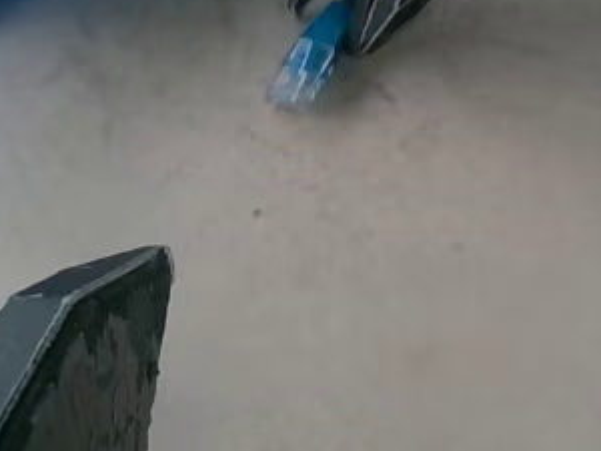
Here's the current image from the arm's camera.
**What is the true 3D distance from the spot at pixel x=539, y=329 to the spot at pixel x=497, y=79? (in inches) Roughly is fine. Digits only.**
3

**Is the spot at pixel x=155, y=255 nearer the camera than the spot at pixel x=223, y=403 is? Answer yes or no.**
yes

**Where along the depth axis is the spot at pixel x=305, y=315, counting from the camera? (in inches) Roughly is fine. Digits only.**
6

**How far away does the spot at pixel x=333, y=73 sit from the point where this was shot? (in inches) Roughly is fine. Digits only.**
8

**Camera distance of the spot at pixel x=539, y=329? (in inches) Roughly is fine. Digits only.**
6

**What is the distance between the camera and the spot at pixel x=447, y=227? (in inches) Roughly is fine. Digits only.**
7

**Need depth of the spot at pixel x=497, y=79 from the camera. (in inches) Roughly is fine. Digits only.**
8

**If I drew a straight line from the spot at pixel x=333, y=73 to the spot at pixel x=155, y=255, how long would it be? (in inches) Roughly is fine. Digits only.**
4

